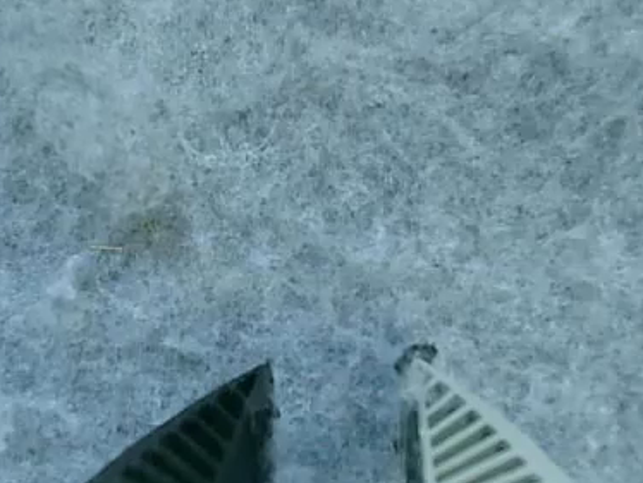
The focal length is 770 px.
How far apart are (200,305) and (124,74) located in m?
0.045

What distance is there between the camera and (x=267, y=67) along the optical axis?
139mm

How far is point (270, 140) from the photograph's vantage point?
0.137 m

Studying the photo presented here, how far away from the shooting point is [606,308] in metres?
0.125

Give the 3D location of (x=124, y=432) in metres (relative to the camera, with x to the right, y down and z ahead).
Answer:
(-0.035, 0.034, 0.136)

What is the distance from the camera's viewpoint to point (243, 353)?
13.4 centimetres

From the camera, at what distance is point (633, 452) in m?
0.122

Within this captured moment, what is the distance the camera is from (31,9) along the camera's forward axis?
148 mm

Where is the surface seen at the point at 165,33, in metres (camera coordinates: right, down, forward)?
(-0.028, -0.038, 0.143)

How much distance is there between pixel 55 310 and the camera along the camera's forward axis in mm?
141

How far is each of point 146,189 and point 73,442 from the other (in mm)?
47

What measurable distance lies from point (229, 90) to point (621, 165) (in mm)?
68

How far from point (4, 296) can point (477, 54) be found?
95mm

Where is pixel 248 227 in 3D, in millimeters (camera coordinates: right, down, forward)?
(-13, -2, 136)

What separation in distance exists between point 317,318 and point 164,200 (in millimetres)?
35

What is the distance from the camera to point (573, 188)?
12.8cm

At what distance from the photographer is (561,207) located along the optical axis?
128mm
